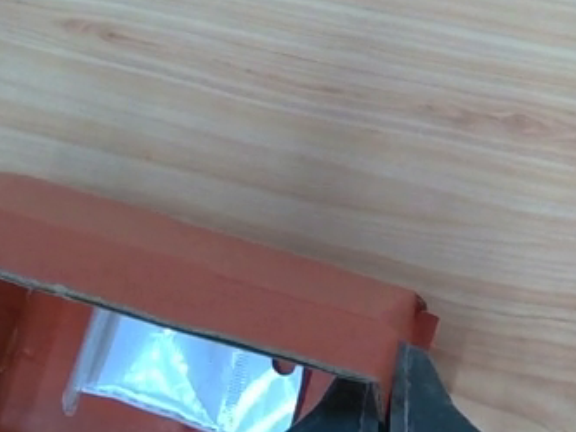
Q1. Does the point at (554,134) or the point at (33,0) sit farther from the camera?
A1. point at (33,0)

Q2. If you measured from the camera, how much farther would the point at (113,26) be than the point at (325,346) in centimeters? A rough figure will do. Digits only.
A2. 17

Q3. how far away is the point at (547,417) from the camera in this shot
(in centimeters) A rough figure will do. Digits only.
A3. 21

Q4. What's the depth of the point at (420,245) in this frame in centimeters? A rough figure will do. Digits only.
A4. 23

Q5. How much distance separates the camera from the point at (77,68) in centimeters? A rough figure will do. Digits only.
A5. 28

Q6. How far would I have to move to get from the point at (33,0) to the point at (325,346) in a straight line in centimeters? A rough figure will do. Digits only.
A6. 22

